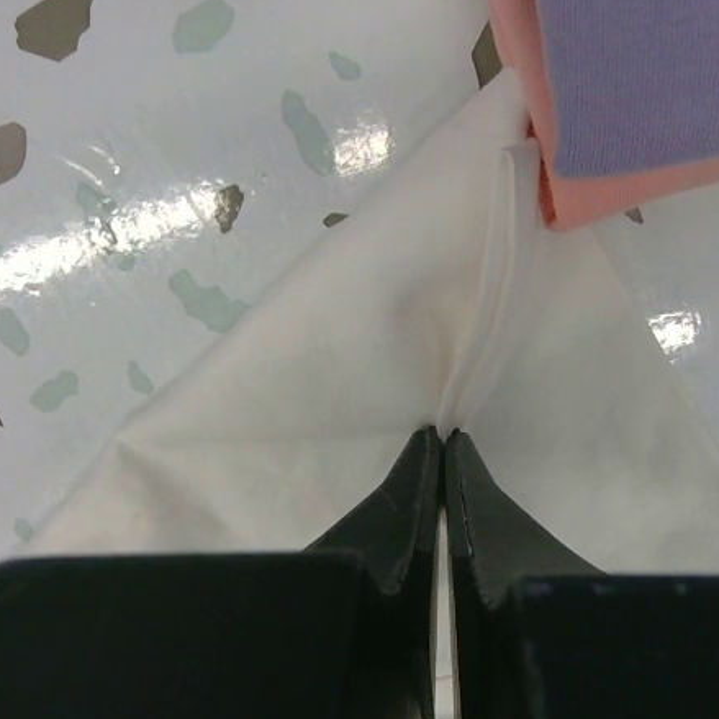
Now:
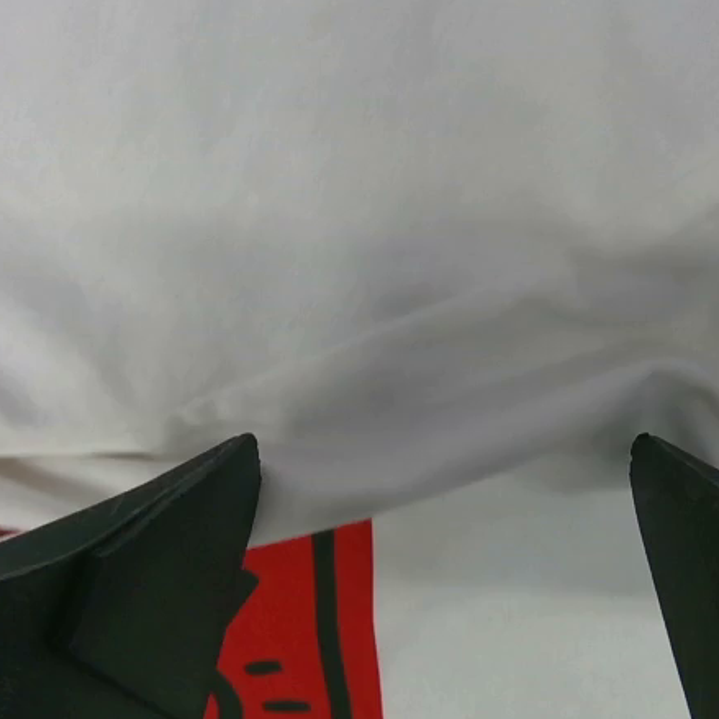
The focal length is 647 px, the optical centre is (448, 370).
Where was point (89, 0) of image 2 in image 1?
out of view
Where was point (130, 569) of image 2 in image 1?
on the gripper
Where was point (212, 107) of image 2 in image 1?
out of view
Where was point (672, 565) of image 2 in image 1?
on the gripper
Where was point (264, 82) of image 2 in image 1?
out of view
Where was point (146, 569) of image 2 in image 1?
on the gripper
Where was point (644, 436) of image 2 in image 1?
on the gripper
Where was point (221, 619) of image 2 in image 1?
on the gripper
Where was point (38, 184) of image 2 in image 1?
out of view
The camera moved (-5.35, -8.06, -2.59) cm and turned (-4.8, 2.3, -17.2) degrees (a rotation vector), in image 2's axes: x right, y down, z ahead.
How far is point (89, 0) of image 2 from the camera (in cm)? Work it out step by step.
Match in image 1: out of view, so can't triangulate
Depth by eye ~ 12.8 cm
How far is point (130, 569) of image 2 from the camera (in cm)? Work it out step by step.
Match in image 1: it moves with the camera, so can't triangulate
Depth by eye ~ 8.8 cm
